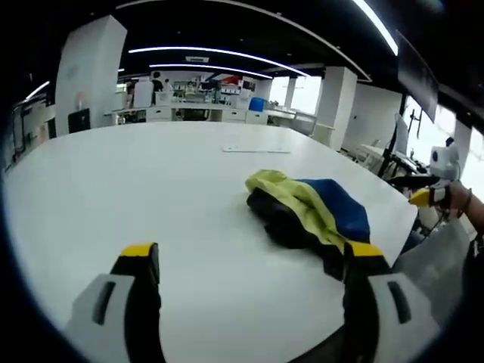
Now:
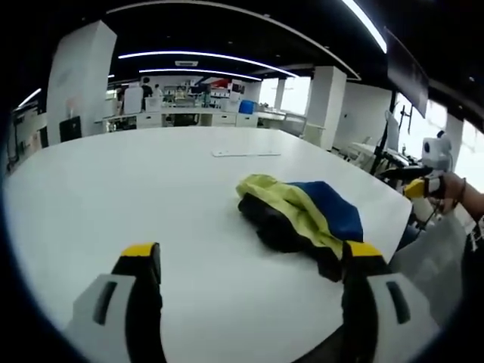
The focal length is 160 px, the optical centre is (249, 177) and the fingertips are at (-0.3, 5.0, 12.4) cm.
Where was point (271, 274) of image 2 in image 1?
[276, 272]
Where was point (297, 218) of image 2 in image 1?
[305, 215]
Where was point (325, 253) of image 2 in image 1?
[331, 251]
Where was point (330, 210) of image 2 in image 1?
[337, 208]
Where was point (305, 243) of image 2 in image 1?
[312, 239]
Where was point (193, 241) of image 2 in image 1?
[200, 235]
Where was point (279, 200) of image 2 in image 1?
[288, 196]
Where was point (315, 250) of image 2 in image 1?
[322, 248]
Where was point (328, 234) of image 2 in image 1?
[335, 232]
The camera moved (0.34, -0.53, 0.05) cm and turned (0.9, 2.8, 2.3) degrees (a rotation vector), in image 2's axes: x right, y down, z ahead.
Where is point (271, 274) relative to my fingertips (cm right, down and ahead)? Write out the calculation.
Same point in image 1: (276, 272)
Lens distortion: too large to triangulate
Estimated depth: about 19.2 cm
Right of the camera: about 3.2 cm
Down from the camera: about 13.6 cm
From the fingertips = (right, down, depth) - fingertips = (3.2, 13.6, 19.2) - (-0.3, 5.0, 12.4) = (3.5, 8.6, 6.8) cm
If I closed now, would that point be between the fingertips? no
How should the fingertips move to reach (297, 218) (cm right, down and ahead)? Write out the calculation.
Same point in image 1: (305, 215)
Lens distortion: small
Corrected for the turn = (305, 215) rotated by (-0.9, -2.8, -2.3) degrees = (298, 215)
Parallax in y = 215 - 218 = -3 px, too small to triangulate
Estimated depth: about 25.1 cm
Right of the camera: about 8.0 cm
Down from the camera: about 6.8 cm
From the fingertips = (right, down, depth) - fingertips = (8.0, 6.8, 25.1) - (-0.3, 5.0, 12.4) = (8.3, 1.8, 12.7) cm
If I closed now, would that point be between the fingertips? no
